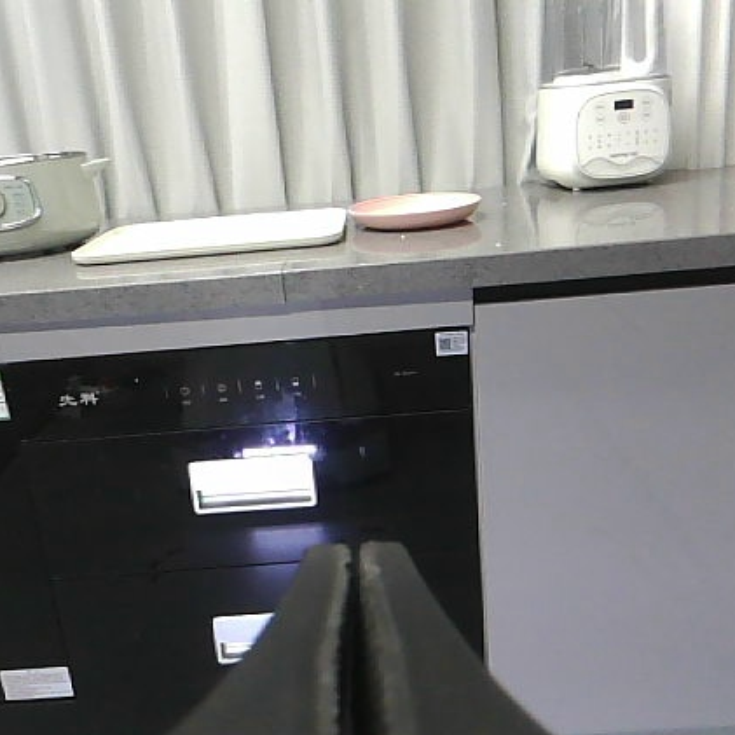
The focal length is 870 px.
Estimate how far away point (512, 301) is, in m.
1.055
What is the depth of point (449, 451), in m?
1.129
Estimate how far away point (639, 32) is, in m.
1.383
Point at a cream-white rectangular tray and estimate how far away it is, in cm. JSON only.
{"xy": [295, 227], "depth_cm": 127.3}
